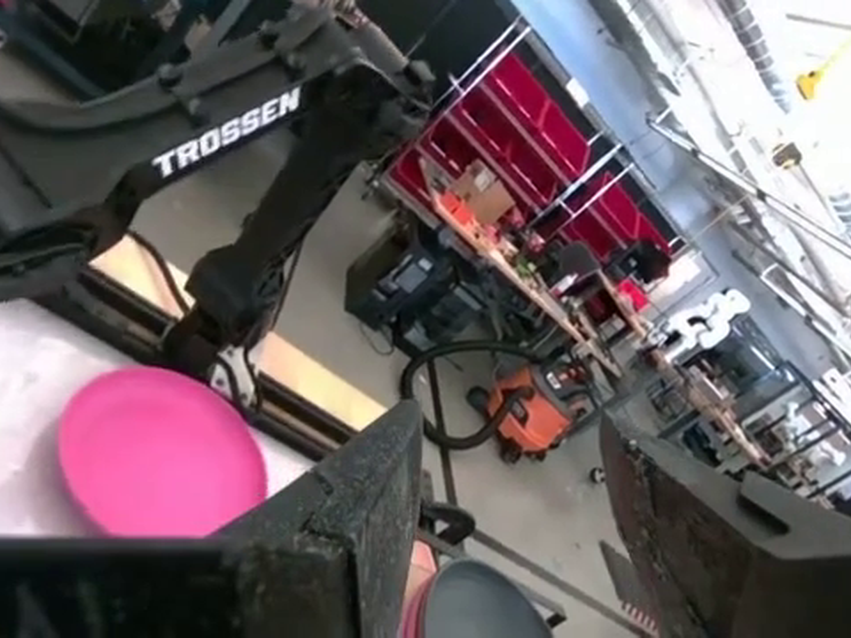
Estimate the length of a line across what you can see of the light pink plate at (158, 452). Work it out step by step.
Real size ≈ 17.7 cm
Edge pixels: (59, 451), (259, 451)
Size in the image = 259 - 59 = 200 px
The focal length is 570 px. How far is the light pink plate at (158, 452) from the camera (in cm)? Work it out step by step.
Depth = focal length * real size / size in the image = 570 * 17.7 / 200 = 50.4 cm
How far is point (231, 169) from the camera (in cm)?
285.2
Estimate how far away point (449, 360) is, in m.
3.288
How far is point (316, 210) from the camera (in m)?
0.505
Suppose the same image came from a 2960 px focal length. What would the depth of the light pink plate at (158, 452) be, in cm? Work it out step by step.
Depth = focal length * real size / size in the image = 2960 * 17.7 / 200 = 262.0 cm
